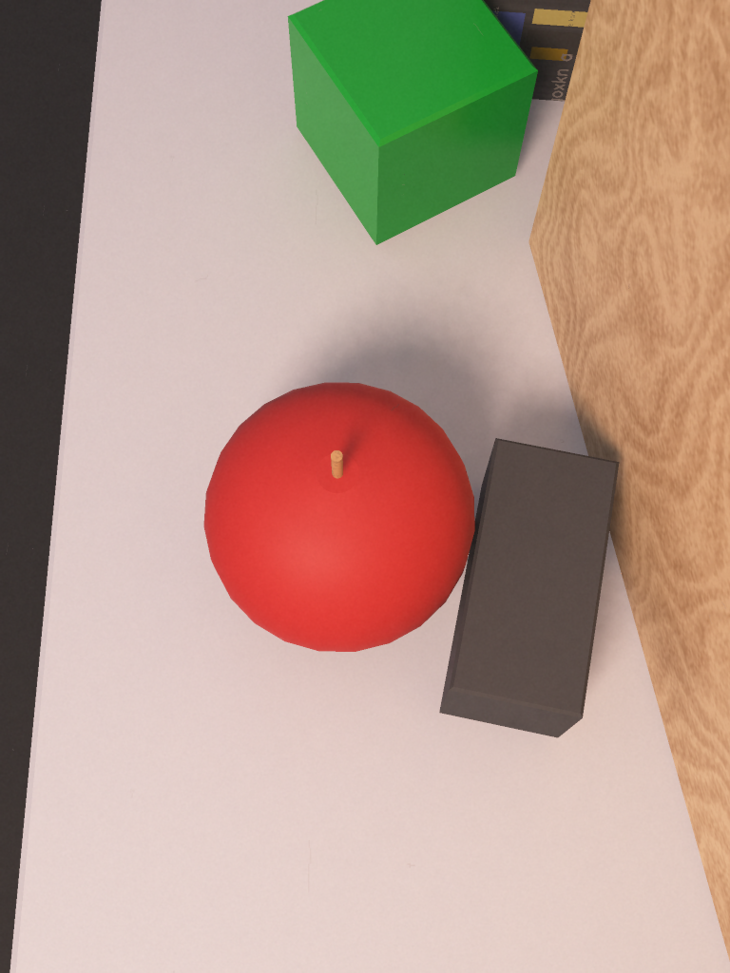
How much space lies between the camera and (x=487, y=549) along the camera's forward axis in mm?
266

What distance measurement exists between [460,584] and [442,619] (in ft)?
0.035

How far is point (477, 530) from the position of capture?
274mm

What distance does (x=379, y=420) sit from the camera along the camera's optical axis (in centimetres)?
25.4

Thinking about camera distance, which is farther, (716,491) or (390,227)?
(390,227)

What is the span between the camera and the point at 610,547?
0.995 ft

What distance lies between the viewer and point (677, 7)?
0.660ft

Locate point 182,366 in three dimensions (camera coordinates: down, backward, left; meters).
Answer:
(-0.034, -0.321, 0.052)

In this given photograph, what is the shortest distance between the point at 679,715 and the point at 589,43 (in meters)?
0.157

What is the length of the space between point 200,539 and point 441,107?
13.0 centimetres

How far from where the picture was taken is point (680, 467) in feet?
0.792

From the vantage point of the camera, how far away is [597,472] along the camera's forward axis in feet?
0.896

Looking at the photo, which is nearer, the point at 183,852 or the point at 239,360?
the point at 183,852

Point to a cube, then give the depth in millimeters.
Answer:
[409,104], 293 millimeters

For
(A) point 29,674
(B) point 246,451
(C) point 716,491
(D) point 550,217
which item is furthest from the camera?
(A) point 29,674

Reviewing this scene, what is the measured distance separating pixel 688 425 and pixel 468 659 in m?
0.072

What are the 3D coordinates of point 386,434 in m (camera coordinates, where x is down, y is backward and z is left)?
(-0.012, -0.252, -0.005)

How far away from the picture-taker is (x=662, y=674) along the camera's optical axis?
0.280 metres
